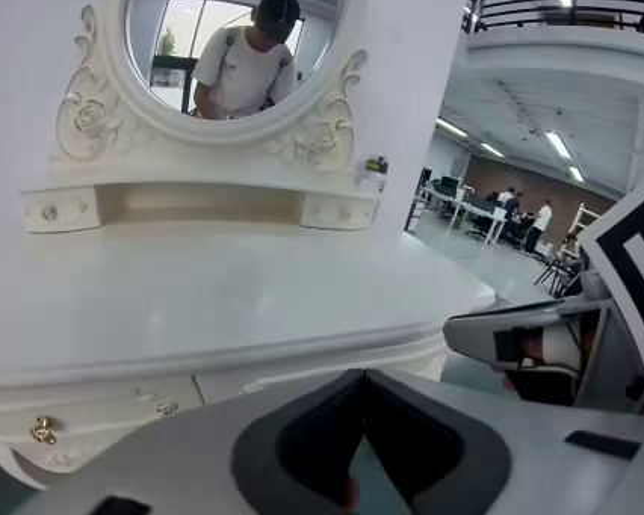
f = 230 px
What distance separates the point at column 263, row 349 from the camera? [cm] Approximately 20.1 cm.
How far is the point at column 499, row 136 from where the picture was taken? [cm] Approximately 381.1 cm.
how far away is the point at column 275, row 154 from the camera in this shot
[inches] Approximately 19.7 in.
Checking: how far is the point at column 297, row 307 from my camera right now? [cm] Approximately 25.6 cm.
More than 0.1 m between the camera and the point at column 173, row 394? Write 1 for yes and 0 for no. 1
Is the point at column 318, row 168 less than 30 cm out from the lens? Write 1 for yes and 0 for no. 0
